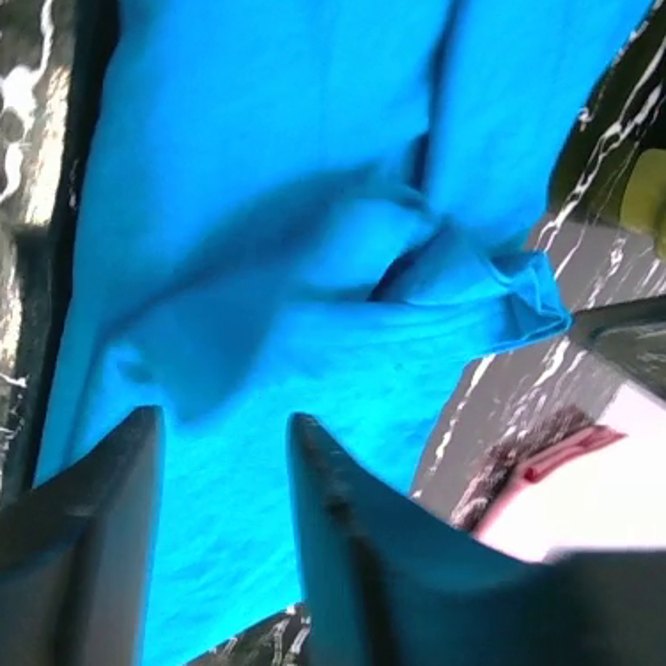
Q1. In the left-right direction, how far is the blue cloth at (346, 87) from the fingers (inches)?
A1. 1.3 inches to the right

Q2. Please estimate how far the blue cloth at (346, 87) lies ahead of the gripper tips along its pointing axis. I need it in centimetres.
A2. Around 8.9 centimetres

